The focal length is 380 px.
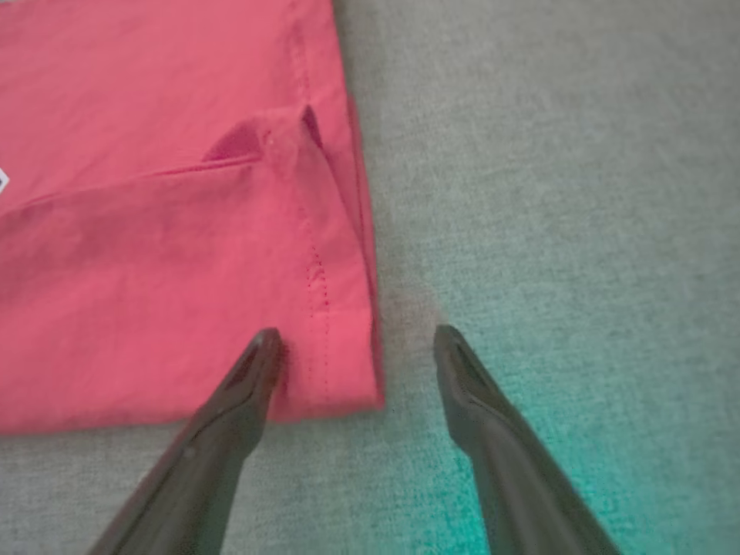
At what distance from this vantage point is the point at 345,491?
9.5 centimetres

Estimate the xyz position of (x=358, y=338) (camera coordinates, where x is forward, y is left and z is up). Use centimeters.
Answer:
(10.0, 0.3, -1.6)

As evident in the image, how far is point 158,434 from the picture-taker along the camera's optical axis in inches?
4.07

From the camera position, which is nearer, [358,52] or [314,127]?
[314,127]

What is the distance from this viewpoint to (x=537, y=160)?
4.88 inches

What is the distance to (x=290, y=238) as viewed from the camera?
114mm

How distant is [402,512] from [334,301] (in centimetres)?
5.8

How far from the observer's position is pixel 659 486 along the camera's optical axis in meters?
0.089

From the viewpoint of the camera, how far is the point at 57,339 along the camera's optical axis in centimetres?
10.9

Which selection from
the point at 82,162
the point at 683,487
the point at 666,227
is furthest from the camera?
the point at 82,162

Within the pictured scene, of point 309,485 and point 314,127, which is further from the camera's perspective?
point 314,127

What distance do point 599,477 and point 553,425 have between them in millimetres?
16

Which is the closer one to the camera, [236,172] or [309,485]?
[309,485]

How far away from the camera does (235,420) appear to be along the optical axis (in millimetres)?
75

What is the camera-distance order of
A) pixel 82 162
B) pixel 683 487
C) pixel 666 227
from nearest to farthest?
pixel 683 487, pixel 666 227, pixel 82 162

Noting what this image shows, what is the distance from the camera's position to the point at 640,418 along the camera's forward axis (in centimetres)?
9.4

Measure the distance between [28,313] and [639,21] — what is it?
23.5 centimetres

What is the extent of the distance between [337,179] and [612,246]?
82 mm

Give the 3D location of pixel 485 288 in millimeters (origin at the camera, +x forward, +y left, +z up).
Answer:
(110, -33, -3)

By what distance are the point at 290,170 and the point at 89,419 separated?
93 millimetres

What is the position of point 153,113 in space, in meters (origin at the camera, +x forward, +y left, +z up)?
(0.146, 0.084, 0.063)

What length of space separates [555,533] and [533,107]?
0.125 m

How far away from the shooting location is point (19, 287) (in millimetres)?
116
